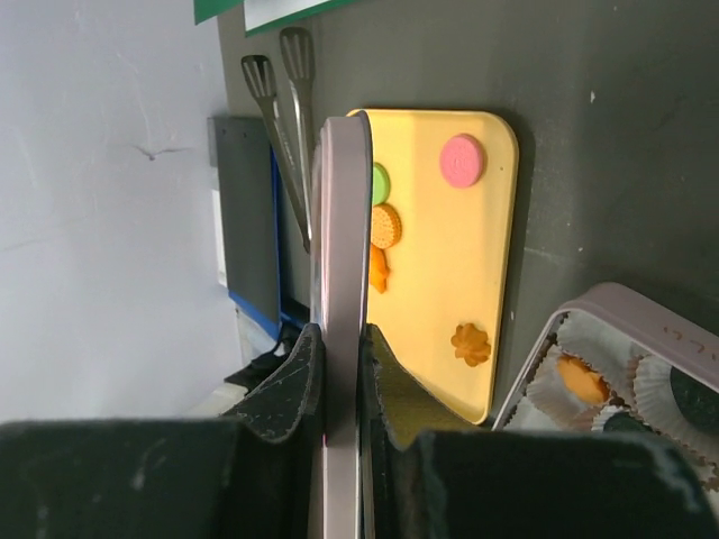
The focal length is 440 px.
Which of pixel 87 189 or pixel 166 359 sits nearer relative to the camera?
pixel 87 189

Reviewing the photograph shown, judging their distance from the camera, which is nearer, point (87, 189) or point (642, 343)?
point (642, 343)

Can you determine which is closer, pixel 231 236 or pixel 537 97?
pixel 537 97

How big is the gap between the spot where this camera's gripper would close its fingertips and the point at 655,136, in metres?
0.248

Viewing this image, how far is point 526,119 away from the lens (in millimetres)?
332

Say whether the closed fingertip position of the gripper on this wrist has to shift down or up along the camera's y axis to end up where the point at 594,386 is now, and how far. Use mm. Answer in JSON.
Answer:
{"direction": "down", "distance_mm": 62}

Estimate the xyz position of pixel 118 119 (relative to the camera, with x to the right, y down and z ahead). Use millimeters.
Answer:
(-386, -246, 698)

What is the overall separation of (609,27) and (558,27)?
0.111 feet

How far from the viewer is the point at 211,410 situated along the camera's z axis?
0.561 metres

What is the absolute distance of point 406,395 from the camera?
3.40 inches

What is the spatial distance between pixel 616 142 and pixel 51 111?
2.407 feet

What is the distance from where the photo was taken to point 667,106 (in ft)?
0.860

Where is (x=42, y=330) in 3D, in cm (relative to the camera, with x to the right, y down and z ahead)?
(-52.4, 9.5, 71.9)

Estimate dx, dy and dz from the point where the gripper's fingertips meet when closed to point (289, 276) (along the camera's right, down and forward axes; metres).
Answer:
(-0.108, -0.015, 0.552)

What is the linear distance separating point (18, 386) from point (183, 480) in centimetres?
90.3

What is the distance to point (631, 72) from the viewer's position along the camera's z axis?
27.2cm

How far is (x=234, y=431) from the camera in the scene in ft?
0.109

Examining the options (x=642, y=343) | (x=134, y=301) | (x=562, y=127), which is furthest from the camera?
(x=134, y=301)

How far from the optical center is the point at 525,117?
333 mm

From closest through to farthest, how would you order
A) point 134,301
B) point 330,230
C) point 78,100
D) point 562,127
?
point 330,230 → point 562,127 → point 78,100 → point 134,301

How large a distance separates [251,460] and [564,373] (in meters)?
0.355

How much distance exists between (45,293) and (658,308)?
82.2 centimetres

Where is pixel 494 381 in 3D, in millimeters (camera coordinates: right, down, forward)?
(131, 105, 426)

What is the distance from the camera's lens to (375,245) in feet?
1.620

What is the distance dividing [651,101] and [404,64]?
0.216 m

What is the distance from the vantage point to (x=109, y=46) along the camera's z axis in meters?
0.662

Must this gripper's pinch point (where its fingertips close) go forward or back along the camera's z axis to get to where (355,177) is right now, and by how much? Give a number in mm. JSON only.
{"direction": "back", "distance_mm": 34}
